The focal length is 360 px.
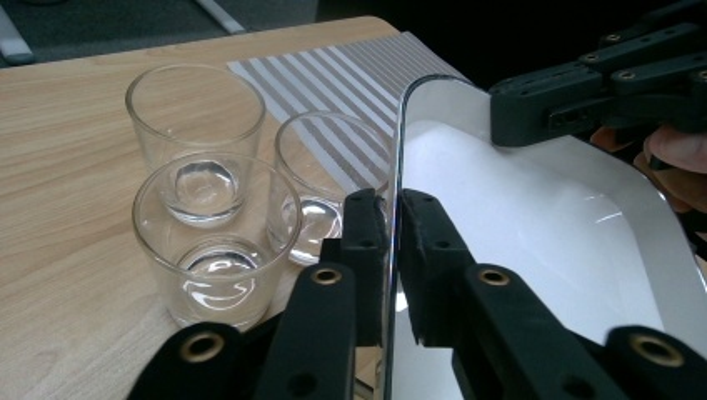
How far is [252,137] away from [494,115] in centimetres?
12.8

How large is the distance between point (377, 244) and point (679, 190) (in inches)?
6.30

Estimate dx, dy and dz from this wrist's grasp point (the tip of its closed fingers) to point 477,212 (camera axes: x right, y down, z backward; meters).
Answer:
(0.044, -0.002, -0.042)

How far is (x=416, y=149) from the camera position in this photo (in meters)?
0.148

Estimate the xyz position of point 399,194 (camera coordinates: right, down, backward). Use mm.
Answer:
(12, -2, -97)

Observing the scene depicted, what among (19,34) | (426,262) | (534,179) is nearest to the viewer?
(426,262)

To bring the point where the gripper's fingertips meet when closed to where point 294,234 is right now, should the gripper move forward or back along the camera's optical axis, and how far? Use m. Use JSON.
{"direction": "forward", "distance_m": 0.054}

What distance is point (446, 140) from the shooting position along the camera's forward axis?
0.155m

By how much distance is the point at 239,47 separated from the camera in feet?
1.303

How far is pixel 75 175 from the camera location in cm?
24.6

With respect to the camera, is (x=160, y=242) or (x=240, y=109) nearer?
(x=160, y=242)

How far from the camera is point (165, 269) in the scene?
14.4 centimetres

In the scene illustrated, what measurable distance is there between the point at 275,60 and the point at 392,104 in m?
0.139

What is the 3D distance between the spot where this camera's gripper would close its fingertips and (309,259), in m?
0.145

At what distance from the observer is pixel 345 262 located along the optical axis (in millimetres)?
78

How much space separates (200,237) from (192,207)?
0.025 m

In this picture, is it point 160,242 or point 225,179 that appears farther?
point 225,179

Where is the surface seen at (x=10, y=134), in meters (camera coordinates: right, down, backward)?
(-0.239, -0.047, -0.251)

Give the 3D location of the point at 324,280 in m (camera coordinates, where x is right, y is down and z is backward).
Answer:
(-0.006, 0.016, -0.070)

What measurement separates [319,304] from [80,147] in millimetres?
282

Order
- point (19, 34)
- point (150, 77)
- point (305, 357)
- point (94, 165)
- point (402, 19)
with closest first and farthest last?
point (305, 357)
point (150, 77)
point (94, 165)
point (402, 19)
point (19, 34)

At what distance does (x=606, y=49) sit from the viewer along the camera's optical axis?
0.156 meters

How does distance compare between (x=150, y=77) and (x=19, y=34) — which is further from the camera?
(x=19, y=34)

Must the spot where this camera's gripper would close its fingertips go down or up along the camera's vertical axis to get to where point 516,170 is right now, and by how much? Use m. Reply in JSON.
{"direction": "up", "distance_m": 0.021}

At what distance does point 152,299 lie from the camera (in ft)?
0.695

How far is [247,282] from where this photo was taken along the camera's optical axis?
6.15 inches
